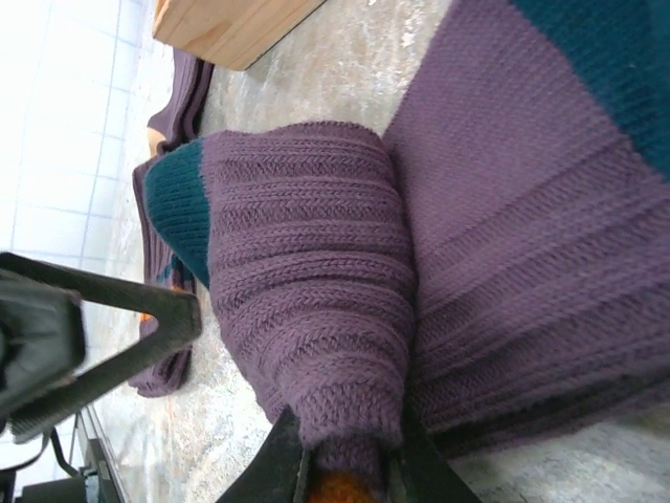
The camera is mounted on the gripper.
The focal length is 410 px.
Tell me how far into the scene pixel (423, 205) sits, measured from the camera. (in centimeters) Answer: roughly 10cm
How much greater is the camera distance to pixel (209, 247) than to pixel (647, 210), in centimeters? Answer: roughly 3cm
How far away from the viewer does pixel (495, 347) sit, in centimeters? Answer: roughly 8cm
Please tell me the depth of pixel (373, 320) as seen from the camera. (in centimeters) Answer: roughly 8cm
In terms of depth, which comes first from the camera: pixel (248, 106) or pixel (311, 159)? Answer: pixel (311, 159)
